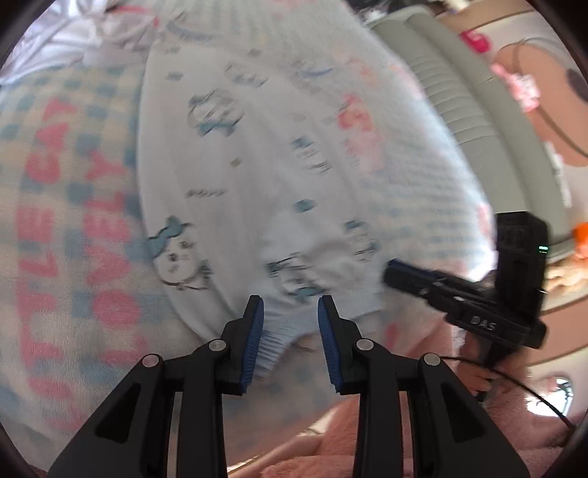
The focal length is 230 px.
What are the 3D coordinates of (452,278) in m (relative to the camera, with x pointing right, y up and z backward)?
(0.166, -0.034, -0.186)

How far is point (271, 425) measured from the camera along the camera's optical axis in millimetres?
115

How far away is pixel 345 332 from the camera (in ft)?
0.28

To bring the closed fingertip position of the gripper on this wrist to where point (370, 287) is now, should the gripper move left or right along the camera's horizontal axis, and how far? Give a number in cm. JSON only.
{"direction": "right", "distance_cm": 7.2}

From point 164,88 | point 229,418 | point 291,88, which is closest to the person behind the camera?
point 229,418

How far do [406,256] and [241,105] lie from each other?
24.6cm

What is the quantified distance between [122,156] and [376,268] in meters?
0.22

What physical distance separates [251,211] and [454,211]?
474mm

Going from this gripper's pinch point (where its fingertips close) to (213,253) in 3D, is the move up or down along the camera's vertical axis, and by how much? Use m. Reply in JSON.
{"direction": "up", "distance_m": 0.030}

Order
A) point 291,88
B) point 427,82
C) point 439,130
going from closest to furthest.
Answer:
point 291,88 < point 439,130 < point 427,82

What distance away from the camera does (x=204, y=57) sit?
5.81 inches

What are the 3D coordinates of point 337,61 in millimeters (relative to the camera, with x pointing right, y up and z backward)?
(107, 397, -370)

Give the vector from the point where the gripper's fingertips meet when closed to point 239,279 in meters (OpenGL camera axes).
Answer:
(-0.028, 0.015, 0.005)

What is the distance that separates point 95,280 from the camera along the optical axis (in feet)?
0.25

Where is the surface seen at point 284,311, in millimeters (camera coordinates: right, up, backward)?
(-2, -41, -134)

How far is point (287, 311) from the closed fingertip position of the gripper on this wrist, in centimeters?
0.7

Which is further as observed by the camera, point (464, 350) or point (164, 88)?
point (464, 350)

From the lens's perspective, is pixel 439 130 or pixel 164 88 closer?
pixel 164 88

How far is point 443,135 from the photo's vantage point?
57.0cm

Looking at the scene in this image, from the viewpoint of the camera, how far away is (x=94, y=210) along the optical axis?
0.276 feet

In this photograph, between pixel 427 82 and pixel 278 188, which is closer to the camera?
pixel 278 188

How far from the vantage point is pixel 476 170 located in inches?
23.97

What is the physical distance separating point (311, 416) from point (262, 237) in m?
0.14

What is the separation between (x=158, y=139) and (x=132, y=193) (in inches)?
1.58

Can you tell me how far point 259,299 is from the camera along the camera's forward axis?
0.366 feet

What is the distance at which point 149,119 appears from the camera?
0.11 metres

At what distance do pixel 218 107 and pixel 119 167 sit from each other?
0.09 meters
